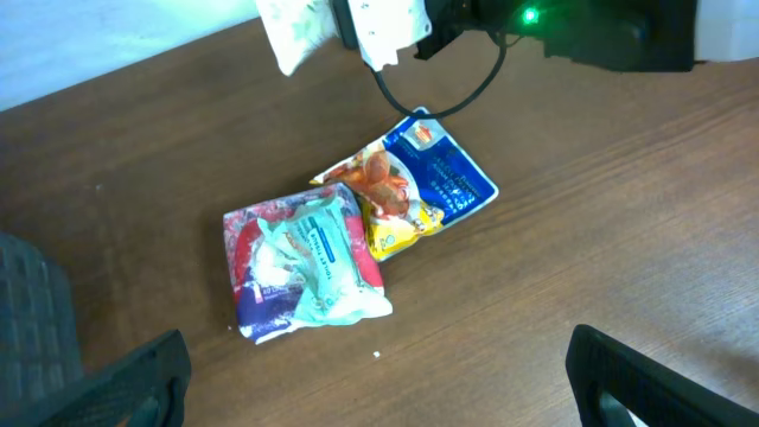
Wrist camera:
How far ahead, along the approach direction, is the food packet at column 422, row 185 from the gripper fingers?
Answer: 31.8 centimetres
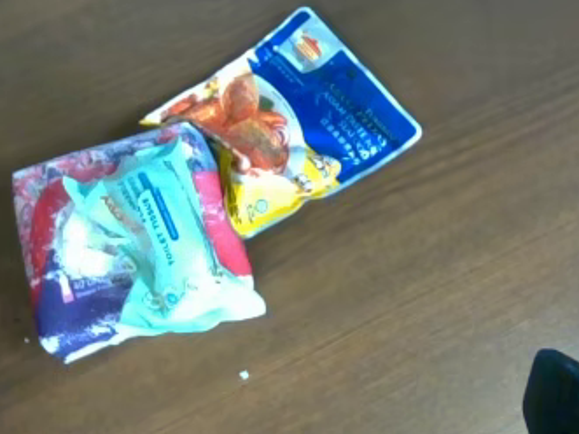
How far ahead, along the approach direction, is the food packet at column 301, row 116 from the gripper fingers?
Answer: 32.7 centimetres
